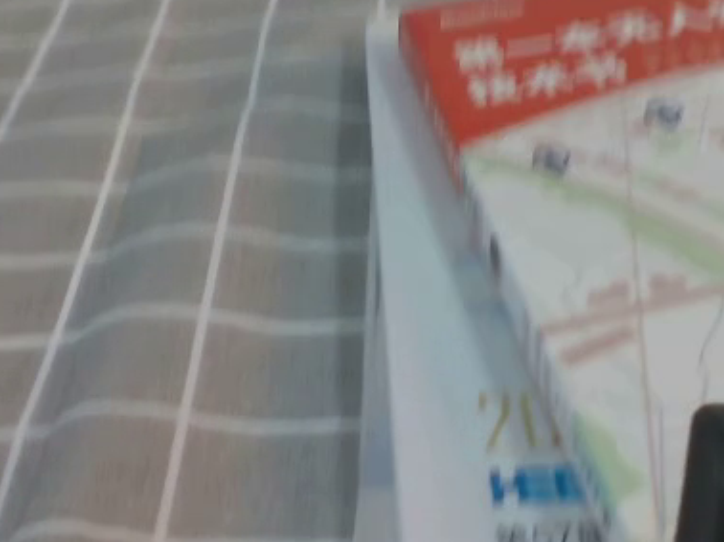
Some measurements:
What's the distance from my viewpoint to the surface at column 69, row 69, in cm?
46.2 cm
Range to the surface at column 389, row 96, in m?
0.395 m
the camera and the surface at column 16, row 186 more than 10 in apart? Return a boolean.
true
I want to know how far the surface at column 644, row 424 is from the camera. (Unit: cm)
25.1 cm
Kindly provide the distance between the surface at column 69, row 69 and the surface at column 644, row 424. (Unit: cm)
29.8 cm
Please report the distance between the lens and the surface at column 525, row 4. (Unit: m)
0.400 m
